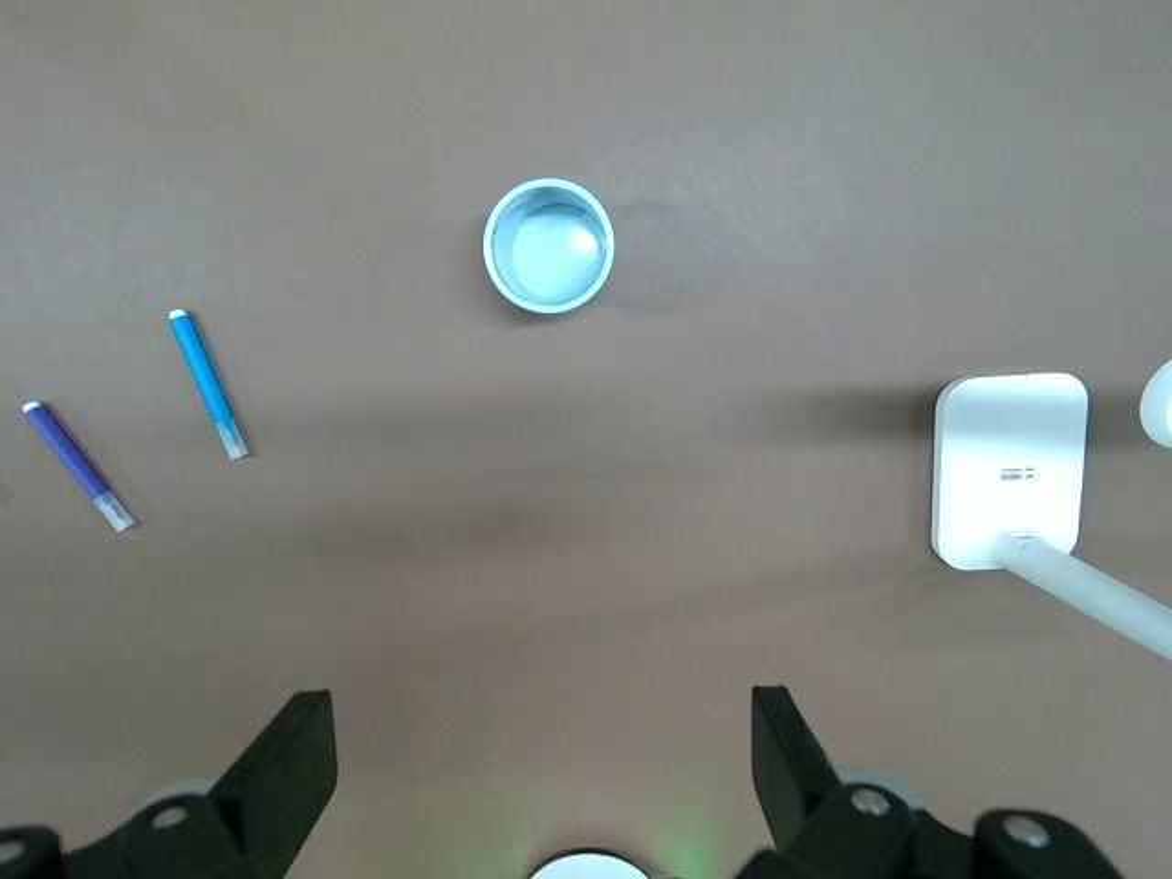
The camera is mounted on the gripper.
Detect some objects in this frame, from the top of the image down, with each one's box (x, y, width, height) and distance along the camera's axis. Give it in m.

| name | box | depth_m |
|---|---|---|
| light blue cup | [483, 178, 130, 137] | 0.569 |
| blue marker | [168, 309, 81, 151] | 0.585 |
| white desk lamp | [932, 374, 240, 285] | 0.585 |
| blue marker | [22, 401, 112, 132] | 0.601 |

